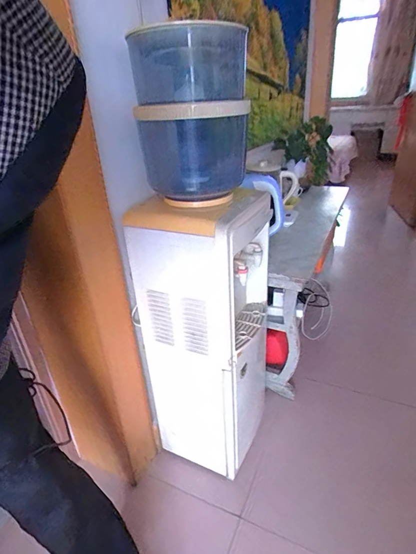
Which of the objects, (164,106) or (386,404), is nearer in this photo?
(164,106)

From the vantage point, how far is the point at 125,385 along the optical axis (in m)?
0.896

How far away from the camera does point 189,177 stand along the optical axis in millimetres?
737

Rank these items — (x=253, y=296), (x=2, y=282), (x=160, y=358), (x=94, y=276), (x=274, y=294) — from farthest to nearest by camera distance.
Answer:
(x=274, y=294), (x=253, y=296), (x=160, y=358), (x=94, y=276), (x=2, y=282)

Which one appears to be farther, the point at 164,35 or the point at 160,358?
the point at 160,358

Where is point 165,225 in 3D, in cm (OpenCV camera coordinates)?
(-9.2, -11.2, 73.3)

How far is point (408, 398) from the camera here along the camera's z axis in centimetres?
124.5

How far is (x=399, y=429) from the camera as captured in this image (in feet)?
3.973

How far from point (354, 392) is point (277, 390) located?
0.316 m

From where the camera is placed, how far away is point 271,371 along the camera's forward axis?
129.1 cm

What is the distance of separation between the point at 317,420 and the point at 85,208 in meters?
1.216

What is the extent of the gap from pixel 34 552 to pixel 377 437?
1.188 m

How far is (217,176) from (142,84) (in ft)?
0.745

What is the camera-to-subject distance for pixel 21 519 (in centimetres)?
59.0

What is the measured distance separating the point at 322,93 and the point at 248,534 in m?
2.435

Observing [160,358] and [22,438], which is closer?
[22,438]

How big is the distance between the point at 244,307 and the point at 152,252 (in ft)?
1.116

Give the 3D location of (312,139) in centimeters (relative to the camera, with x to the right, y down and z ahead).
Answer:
(53.0, -70.0, 171.9)

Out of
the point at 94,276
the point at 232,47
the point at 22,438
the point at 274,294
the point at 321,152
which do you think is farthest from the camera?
the point at 321,152

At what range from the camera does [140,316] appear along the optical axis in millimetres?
881

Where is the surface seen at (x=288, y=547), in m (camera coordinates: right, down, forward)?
(0.207, 0.700, 0.872)

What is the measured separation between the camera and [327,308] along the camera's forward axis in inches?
52.07

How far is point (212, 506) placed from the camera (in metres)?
0.956
